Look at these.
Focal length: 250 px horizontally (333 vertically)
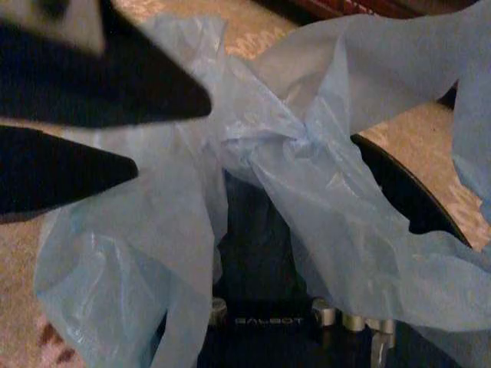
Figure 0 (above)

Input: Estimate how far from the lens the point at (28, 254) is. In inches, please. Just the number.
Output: 14.1
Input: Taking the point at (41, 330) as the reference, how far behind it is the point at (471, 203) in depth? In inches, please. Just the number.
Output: 9.9
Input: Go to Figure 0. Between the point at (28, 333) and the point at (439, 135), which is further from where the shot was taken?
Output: point at (439, 135)
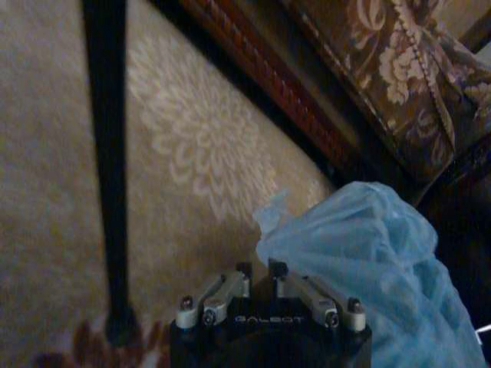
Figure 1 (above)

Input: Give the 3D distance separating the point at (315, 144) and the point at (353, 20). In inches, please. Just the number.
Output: 14.7
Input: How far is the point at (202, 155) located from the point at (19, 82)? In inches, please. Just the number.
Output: 11.8
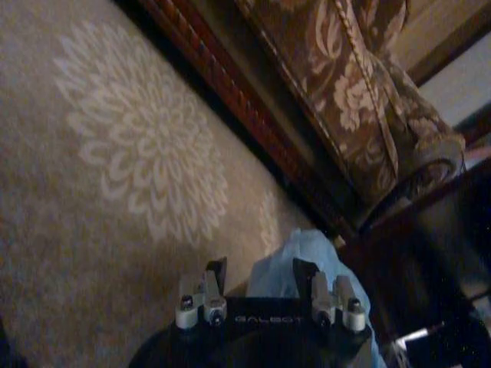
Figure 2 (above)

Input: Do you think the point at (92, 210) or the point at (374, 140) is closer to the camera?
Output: point at (92, 210)
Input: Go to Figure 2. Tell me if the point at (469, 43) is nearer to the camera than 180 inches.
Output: yes
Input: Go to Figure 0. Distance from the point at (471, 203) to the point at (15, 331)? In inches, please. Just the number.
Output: 33.9
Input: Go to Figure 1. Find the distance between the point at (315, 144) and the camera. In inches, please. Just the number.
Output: 37.1
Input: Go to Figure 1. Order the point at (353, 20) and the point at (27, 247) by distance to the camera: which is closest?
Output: point at (27, 247)
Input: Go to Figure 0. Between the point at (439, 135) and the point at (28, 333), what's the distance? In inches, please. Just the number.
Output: 35.6
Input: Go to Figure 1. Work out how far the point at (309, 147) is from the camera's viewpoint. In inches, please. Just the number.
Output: 44.6
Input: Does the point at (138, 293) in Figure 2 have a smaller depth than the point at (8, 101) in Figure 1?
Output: no
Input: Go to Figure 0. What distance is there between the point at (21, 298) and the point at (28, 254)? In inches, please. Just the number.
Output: 1.9
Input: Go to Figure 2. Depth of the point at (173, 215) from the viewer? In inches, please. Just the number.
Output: 20.3
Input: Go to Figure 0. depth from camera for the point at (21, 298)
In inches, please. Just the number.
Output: 13.1
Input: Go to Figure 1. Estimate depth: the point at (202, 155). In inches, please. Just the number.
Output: 21.5
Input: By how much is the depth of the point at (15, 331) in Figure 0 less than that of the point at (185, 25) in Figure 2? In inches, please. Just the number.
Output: 11.8
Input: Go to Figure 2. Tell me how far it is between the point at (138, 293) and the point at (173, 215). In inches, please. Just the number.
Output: 6.0
